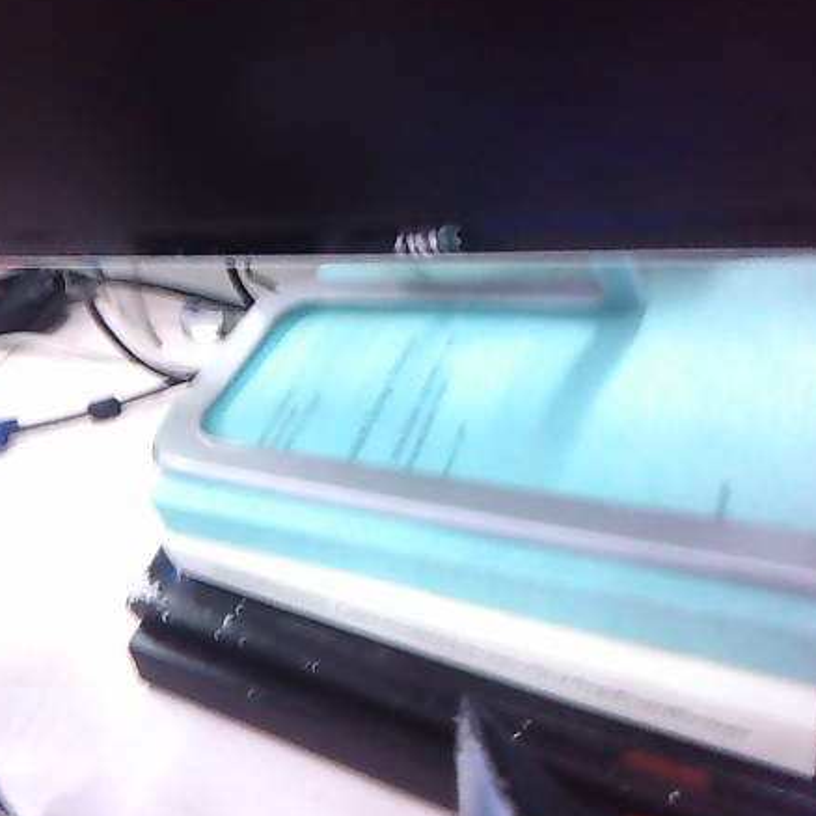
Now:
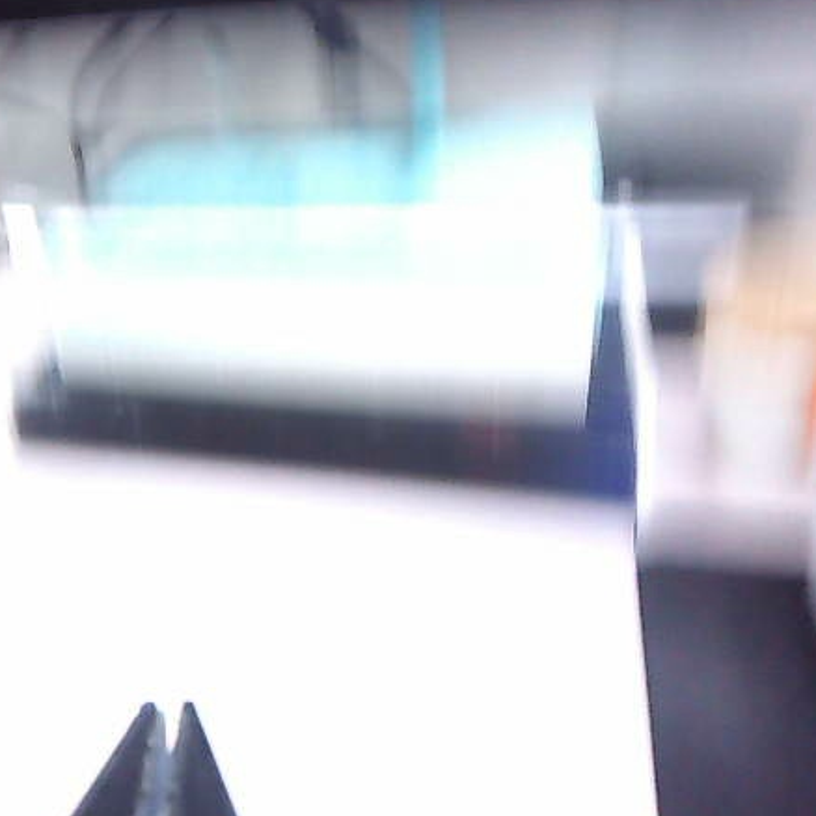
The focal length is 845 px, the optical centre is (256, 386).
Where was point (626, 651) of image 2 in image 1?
out of view
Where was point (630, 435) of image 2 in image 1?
out of view
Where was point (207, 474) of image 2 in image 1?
[336, 770]
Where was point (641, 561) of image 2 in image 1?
out of view
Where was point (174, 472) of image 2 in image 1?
[301, 758]
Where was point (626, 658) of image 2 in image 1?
out of view
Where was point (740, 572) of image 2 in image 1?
out of view
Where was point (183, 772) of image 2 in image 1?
on the gripper
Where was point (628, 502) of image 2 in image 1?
out of view
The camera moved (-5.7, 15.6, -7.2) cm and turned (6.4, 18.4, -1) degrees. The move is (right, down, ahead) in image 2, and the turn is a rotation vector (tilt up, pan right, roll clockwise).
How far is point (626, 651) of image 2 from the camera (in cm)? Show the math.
In image 1: out of view, so can't triangulate
Depth by eye: about 29.1 cm
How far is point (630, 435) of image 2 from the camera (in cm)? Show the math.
In image 1: out of view, so can't triangulate
Depth by eye: about 33.8 cm
